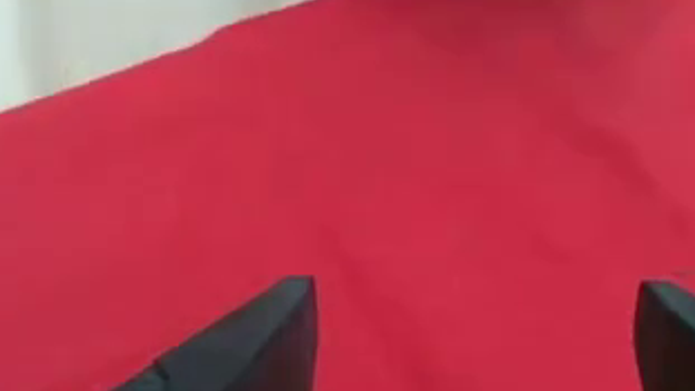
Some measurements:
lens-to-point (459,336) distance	21 centimetres
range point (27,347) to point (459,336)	12 centimetres
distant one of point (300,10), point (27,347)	point (300,10)
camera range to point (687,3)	30 centimetres
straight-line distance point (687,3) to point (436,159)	15 centimetres
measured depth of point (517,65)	28 centimetres
